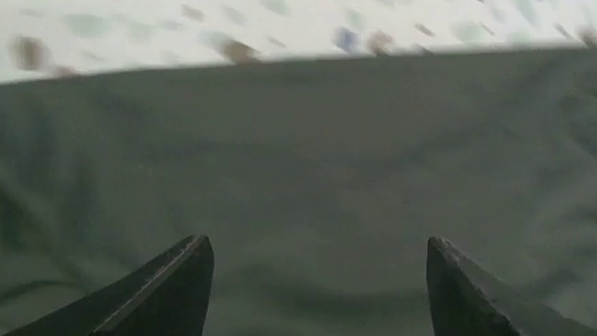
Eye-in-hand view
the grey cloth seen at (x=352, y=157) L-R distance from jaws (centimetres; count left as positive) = -1.2
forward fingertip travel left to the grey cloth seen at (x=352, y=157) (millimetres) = 138
